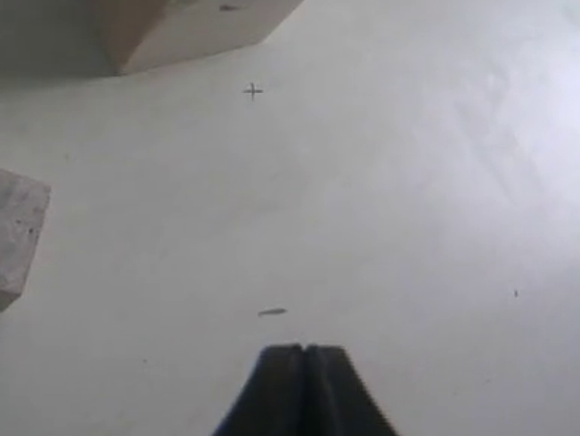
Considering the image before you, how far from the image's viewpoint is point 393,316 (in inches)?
14.02

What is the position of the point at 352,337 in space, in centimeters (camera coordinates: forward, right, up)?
(34.2, 2.9, -5.6)

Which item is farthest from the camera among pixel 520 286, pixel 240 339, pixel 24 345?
pixel 520 286

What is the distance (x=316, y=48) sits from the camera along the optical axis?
0.377 m

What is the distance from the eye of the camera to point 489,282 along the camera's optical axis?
392 millimetres

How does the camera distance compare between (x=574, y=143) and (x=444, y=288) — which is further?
(x=574, y=143)

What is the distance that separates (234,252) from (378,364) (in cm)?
8.7

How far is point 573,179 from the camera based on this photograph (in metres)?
0.446

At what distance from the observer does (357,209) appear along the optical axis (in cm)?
36.3

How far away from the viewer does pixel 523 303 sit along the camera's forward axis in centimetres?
40.0

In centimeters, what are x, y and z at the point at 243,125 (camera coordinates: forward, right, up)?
(34.3, -2.2, 4.3)

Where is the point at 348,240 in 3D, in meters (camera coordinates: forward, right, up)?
(0.355, 0.028, -0.011)

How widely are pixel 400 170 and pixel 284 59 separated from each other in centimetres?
8.3

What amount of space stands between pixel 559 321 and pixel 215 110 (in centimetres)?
22.4

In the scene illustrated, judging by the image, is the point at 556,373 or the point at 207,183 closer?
the point at 207,183

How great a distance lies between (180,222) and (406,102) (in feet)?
0.498

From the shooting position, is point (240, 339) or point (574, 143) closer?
point (240, 339)

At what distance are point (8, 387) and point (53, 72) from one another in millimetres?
126

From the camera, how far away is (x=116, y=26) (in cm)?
30.5

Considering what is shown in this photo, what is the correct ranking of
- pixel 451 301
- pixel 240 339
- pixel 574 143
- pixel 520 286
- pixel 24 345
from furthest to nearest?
pixel 574 143 > pixel 520 286 > pixel 451 301 > pixel 240 339 > pixel 24 345

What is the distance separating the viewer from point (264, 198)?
33.9 cm

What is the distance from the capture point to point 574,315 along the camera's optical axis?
16.38 inches
